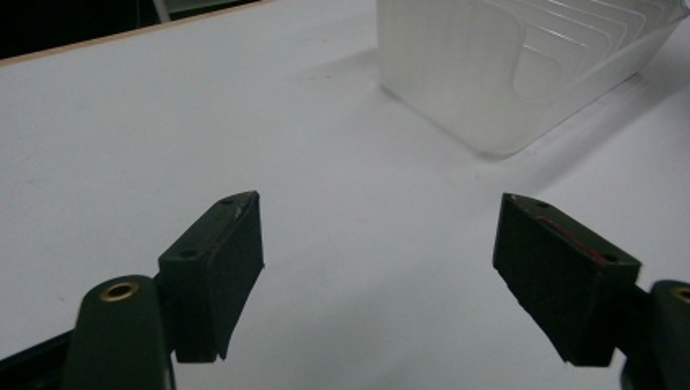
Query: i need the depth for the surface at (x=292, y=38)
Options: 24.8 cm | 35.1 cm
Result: 35.1 cm
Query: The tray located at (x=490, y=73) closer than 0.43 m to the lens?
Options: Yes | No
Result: Yes
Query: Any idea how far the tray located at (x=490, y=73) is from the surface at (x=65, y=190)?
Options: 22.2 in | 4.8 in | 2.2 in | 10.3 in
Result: 10.3 in
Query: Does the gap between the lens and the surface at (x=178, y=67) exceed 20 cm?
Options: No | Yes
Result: Yes
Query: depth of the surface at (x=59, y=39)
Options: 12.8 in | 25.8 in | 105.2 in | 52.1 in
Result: 52.1 in
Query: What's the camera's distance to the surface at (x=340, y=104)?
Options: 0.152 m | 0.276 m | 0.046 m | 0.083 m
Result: 0.276 m
